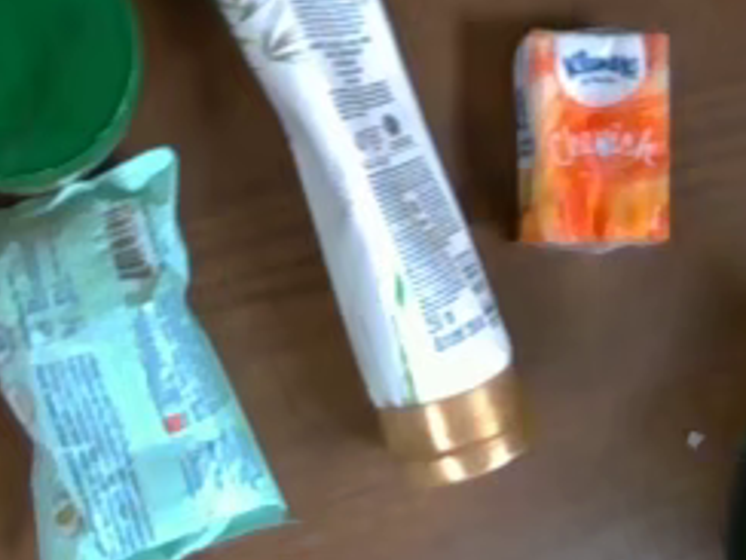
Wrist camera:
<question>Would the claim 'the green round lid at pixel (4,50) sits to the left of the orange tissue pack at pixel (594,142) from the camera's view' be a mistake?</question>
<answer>no</answer>
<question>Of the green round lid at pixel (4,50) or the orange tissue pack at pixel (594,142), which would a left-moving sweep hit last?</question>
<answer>the green round lid</answer>
